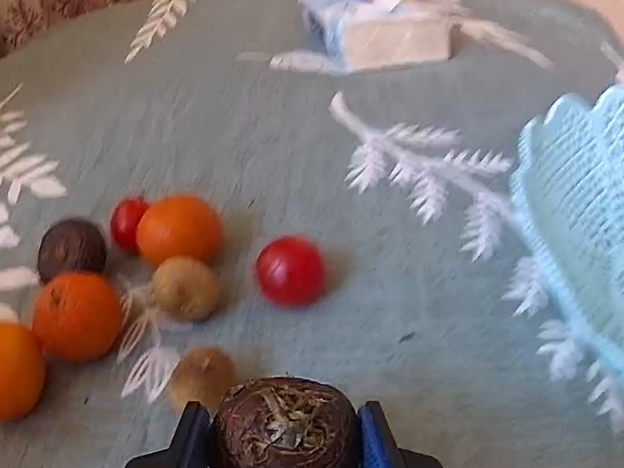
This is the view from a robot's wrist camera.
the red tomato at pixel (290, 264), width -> 2.7 cm.
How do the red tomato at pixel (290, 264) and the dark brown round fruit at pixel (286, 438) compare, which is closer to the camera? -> The dark brown round fruit.
